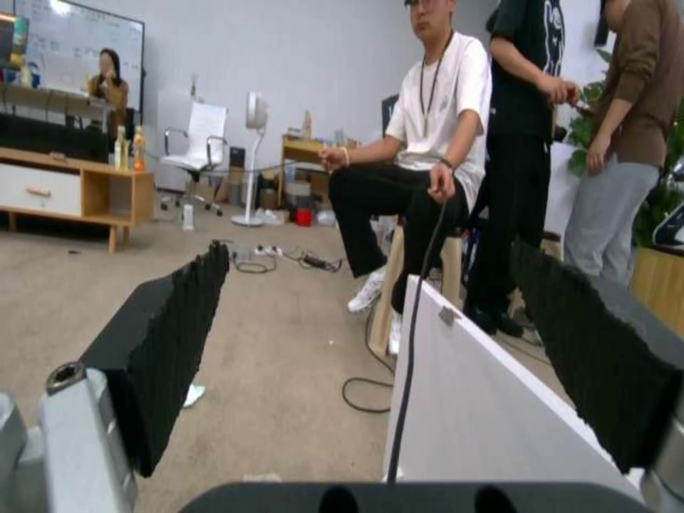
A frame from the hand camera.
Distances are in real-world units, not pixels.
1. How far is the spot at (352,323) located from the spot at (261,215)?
2.32 m
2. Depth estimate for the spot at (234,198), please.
4.80 m
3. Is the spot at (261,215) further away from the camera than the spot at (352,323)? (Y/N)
Y
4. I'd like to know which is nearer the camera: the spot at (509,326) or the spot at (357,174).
The spot at (357,174)
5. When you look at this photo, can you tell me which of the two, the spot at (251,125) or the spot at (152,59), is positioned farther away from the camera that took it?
The spot at (152,59)
